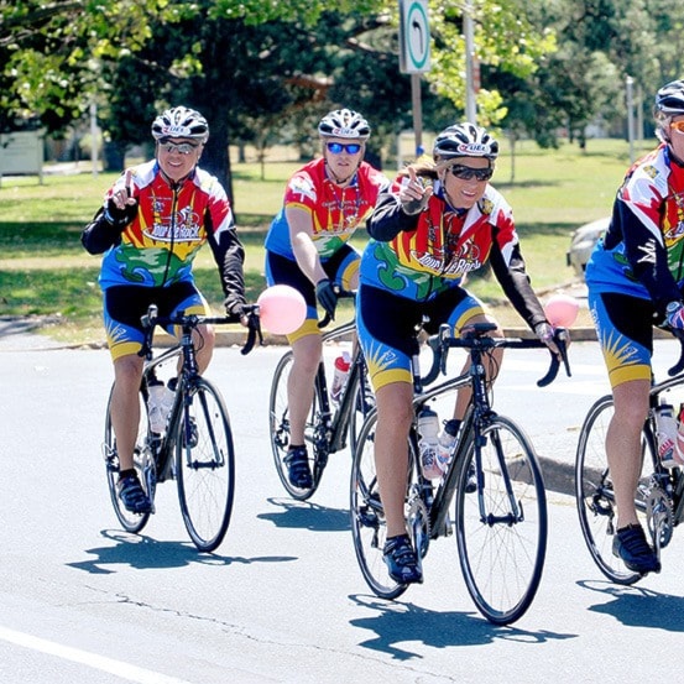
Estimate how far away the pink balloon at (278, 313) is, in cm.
1450.8
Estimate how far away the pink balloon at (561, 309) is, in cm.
1346.6
